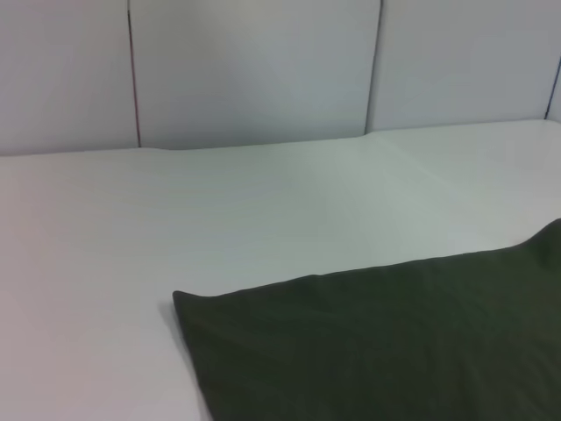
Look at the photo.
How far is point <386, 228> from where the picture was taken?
0.625 m

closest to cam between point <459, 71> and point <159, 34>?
Point <159, 34>

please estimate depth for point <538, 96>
1.044 m

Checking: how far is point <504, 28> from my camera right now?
0.951 m

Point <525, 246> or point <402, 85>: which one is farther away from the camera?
Point <402, 85>

